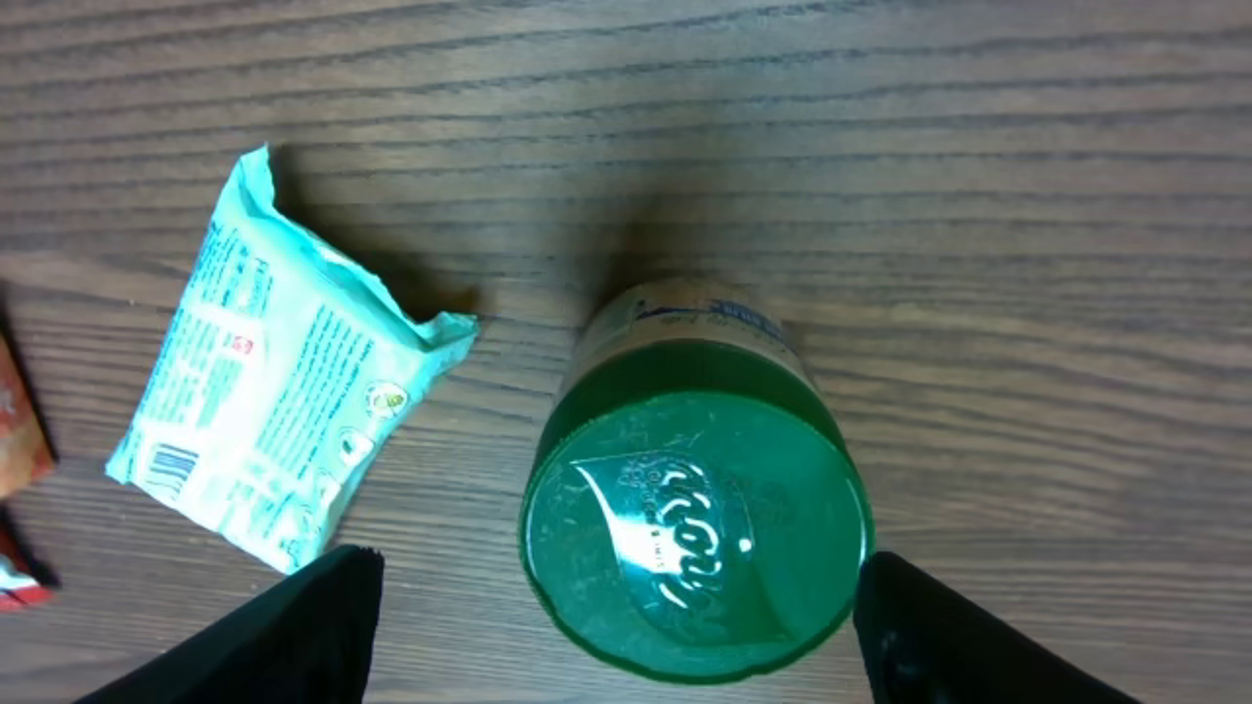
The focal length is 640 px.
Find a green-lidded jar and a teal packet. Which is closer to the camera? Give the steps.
Green-lidded jar: pixel (697, 525), depth ≈ 10.9 cm
Teal packet: pixel (298, 362), depth ≈ 17.5 cm
Compare the depths: 10.9 < 17.5
Answer: green-lidded jar
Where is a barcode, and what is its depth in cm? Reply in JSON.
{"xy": [171, 466], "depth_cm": 19.7}
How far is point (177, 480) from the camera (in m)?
0.199
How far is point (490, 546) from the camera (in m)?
0.221
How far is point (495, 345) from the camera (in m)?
0.195
